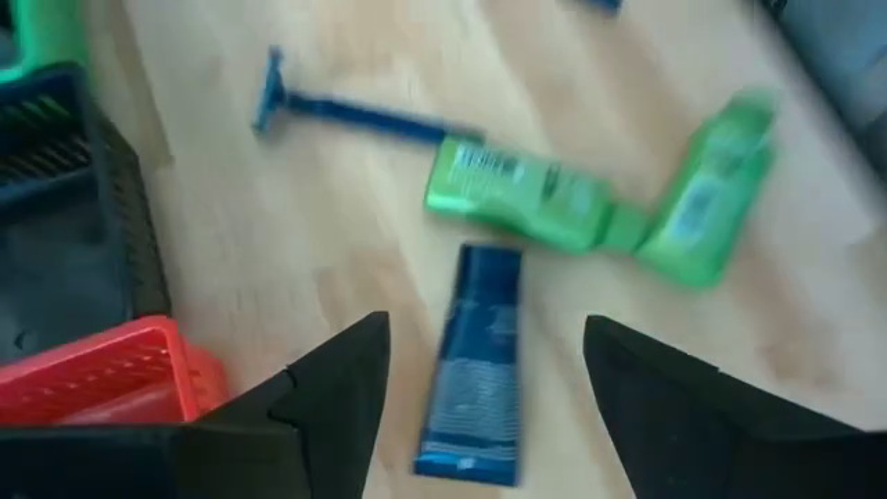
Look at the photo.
**Is the flat dark blue tube located at column 473, row 363 beyond where the jaws end up after a 4 inches advance along their pointing direction? Answer yes or no.**
no

**With a tolerance of 0.8 inches, is the gripper pointed at the flat dark blue tube located at column 473, row 363? Answer yes or no.**
no

